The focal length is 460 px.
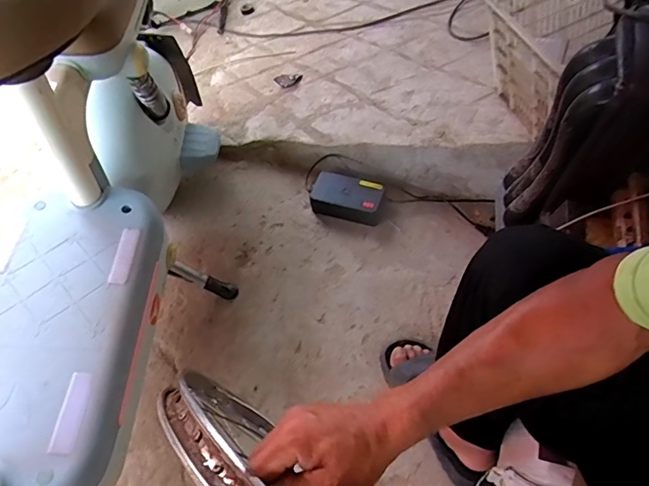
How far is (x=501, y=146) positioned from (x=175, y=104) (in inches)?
27.19

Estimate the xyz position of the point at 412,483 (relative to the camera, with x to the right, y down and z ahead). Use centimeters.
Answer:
(15.2, 41.5, 80.4)

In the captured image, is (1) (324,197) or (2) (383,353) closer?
(2) (383,353)

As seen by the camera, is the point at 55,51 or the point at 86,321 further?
the point at 86,321

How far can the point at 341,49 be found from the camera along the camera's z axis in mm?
1274

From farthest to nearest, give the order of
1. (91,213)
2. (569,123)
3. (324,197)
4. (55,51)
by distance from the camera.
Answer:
(324,197) > (91,213) > (569,123) > (55,51)

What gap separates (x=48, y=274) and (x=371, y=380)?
0.586 metres

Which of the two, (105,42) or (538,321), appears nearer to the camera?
(538,321)

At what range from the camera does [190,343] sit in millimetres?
945

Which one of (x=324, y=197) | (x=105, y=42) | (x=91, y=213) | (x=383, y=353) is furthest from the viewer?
(x=324, y=197)

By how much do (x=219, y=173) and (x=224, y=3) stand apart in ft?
2.553

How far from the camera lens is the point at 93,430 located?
1.998 feet

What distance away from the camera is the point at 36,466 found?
0.570 metres

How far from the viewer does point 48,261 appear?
0.724 metres

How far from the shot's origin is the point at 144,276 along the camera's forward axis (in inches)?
29.48

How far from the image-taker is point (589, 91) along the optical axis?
579 mm

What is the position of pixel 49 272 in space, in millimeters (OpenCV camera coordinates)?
(-426, 45, 713)

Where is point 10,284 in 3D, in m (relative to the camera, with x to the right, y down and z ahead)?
(-0.475, 0.063, 0.696)

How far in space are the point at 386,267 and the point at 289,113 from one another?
470 mm

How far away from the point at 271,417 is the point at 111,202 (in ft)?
1.570

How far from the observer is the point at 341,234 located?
1.070 m

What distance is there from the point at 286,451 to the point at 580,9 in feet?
3.511

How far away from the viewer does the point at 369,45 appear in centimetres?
123.8
